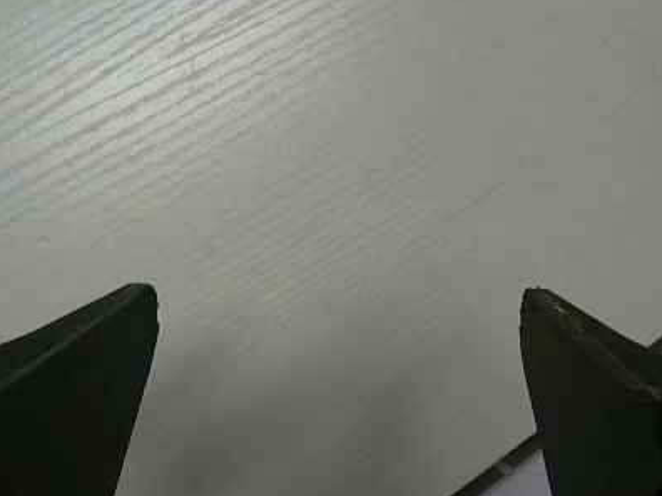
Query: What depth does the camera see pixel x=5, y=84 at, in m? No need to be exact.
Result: 0.23
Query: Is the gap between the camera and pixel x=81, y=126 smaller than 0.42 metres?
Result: Yep.
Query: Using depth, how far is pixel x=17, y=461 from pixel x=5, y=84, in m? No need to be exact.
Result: 0.17
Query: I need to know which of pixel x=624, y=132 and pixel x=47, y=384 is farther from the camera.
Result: pixel x=624, y=132
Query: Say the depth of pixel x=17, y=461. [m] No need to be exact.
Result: 0.09
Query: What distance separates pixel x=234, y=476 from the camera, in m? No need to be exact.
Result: 0.25
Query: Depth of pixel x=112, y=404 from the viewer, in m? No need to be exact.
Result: 0.13
